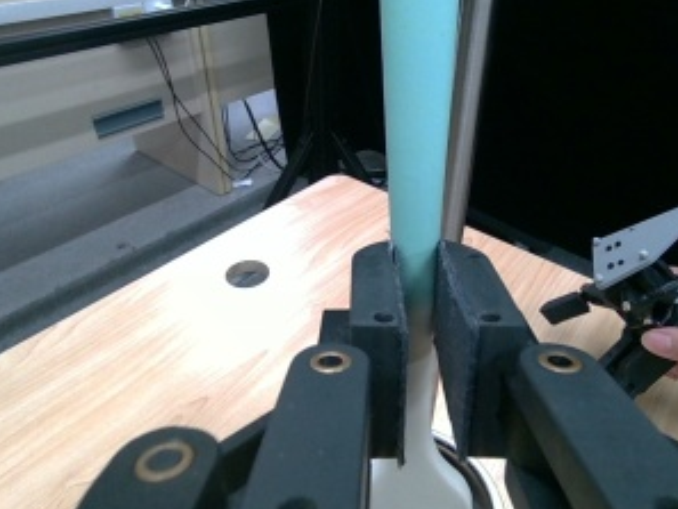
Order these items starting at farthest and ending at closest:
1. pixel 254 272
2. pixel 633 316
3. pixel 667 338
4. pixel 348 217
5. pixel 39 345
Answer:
pixel 348 217 > pixel 254 272 > pixel 39 345 > pixel 633 316 > pixel 667 338

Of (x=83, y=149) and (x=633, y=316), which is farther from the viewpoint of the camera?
(x=83, y=149)

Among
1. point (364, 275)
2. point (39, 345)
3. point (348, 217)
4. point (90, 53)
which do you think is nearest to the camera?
point (364, 275)

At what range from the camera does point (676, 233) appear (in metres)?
0.329

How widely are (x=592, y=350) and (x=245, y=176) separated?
1.653 meters

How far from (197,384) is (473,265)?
0.402 m

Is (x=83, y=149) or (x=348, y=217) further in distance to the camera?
(x=83, y=149)

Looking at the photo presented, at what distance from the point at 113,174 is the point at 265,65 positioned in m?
0.744

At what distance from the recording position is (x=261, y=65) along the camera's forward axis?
180.6cm

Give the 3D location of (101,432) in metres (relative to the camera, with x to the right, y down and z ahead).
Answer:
(-0.192, 0.145, 0.411)

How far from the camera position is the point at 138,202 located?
72.00 inches

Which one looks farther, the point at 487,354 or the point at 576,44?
the point at 576,44

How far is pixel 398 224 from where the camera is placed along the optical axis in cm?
9.8

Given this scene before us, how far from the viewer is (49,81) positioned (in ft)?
4.270

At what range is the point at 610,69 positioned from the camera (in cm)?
88.0

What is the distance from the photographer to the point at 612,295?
0.364 m

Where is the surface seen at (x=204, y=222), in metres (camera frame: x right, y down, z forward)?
(-0.458, -0.110, 1.728)

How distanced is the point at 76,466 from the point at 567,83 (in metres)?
0.984

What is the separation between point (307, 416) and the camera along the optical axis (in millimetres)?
60

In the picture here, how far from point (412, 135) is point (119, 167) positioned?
85.33 inches

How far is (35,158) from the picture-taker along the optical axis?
1.353 meters

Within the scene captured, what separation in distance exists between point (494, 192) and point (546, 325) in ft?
2.388

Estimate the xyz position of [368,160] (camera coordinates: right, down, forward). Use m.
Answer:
(0.109, -0.336, 1.778)
